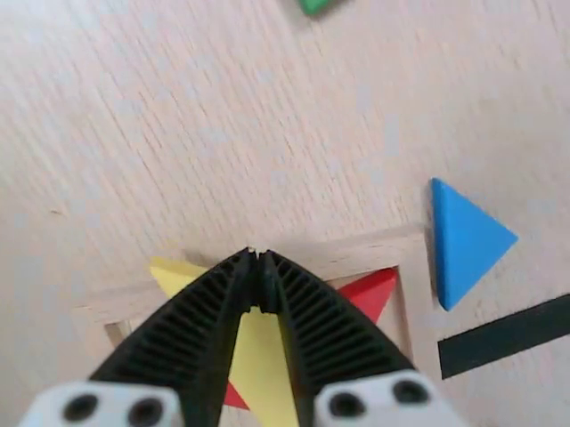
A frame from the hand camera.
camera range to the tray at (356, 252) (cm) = 14.2
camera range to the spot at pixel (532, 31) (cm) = 12.3
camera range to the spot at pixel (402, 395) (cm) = 7.7
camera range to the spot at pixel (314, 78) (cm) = 12.3
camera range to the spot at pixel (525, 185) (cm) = 13.7
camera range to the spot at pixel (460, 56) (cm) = 12.3
